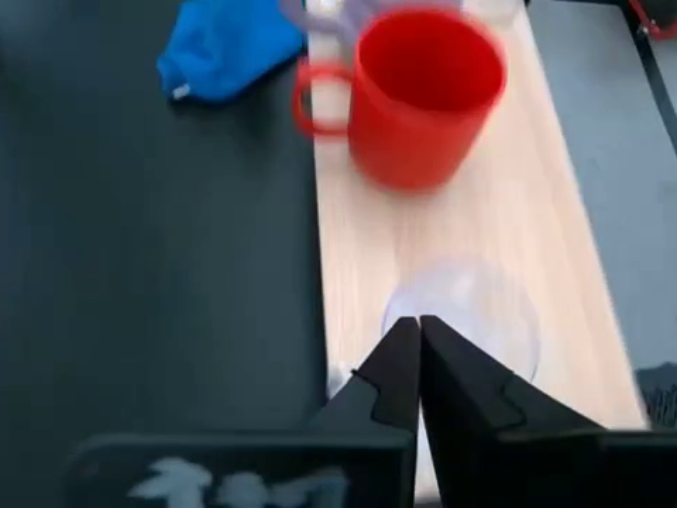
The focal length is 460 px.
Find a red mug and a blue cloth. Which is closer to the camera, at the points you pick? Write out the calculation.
Red mug: at (428, 75), depth ≈ 29.3 cm
Blue cloth: at (233, 37), depth ≈ 50.3 cm
Compare the depths: 29.3 < 50.3
Closer to the camera: red mug
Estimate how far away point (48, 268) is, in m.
0.411
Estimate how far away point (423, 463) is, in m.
0.256
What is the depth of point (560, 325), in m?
0.300
